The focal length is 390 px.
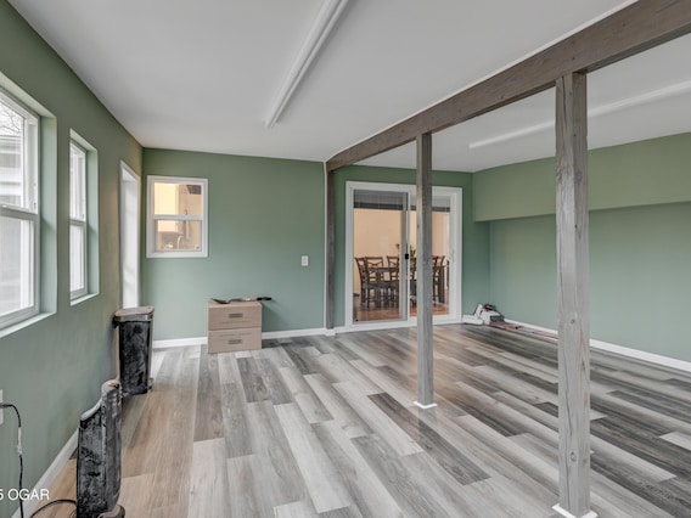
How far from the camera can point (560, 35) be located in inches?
85.3

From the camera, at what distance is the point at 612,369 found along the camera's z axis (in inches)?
167

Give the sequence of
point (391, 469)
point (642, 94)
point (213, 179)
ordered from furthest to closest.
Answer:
point (213, 179) → point (642, 94) → point (391, 469)

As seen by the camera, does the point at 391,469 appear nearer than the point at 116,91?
Yes

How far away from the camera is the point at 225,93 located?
125 inches

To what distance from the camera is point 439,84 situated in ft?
9.63

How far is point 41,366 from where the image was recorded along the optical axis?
220 centimetres

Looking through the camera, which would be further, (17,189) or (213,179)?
(213,179)

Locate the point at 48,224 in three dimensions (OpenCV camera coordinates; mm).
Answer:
(-1770, -206, 2367)

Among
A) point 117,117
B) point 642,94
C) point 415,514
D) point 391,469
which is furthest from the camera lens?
point 117,117

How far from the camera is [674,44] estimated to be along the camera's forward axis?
89.0 inches

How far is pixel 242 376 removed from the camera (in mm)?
4065

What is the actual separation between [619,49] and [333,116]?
2364 millimetres

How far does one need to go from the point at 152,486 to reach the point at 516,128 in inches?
169

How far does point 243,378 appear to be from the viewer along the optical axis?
3992mm

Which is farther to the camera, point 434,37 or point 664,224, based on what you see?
point 664,224

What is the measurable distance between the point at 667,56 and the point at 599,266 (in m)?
3.23

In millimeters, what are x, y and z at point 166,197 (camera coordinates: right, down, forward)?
(-2341, -802, 5175)

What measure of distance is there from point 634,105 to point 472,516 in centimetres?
328

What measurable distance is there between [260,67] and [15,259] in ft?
6.11

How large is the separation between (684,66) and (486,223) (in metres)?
4.37

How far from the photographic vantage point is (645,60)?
8.11 feet

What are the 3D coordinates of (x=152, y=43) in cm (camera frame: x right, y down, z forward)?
(-116, -130, 238)
